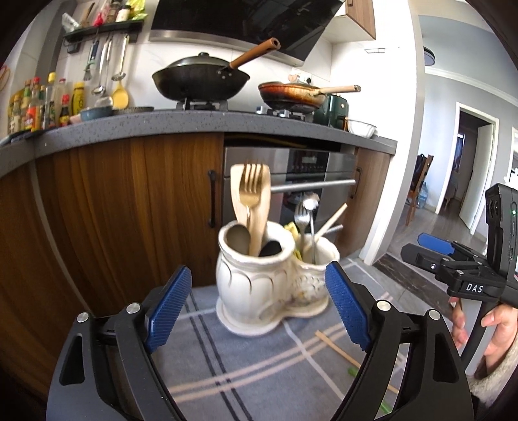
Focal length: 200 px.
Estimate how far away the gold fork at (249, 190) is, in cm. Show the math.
Physical size: about 7.8 cm
Edges: (247, 227), (252, 163)
Size in pixels = sqrt((252 - 247)^2 + (227 - 163)^2) = 64 px
Distance from the camera = focal length * physical size / size in pixels = 200 * 7.8 / 64 = 24.4 cm
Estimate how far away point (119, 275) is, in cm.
41.8
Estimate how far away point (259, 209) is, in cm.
24.4
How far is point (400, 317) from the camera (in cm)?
6.1
